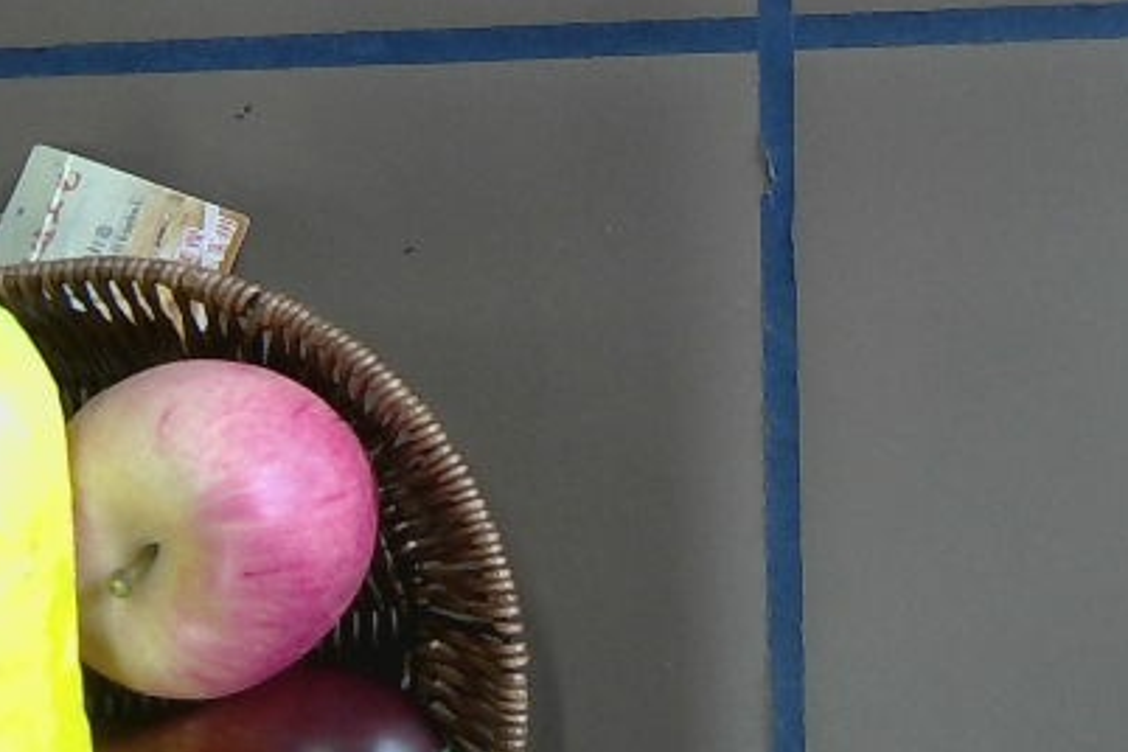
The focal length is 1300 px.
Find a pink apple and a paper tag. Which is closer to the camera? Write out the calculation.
Pink apple: pixel (225, 498), depth ~ 30.2 cm
Paper tag: pixel (77, 209), depth ~ 38.5 cm
Compare the depths: 30.2 < 38.5
Closer to the camera: pink apple
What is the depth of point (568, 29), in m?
0.380
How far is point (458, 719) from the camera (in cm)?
35.6
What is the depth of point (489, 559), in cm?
33.5
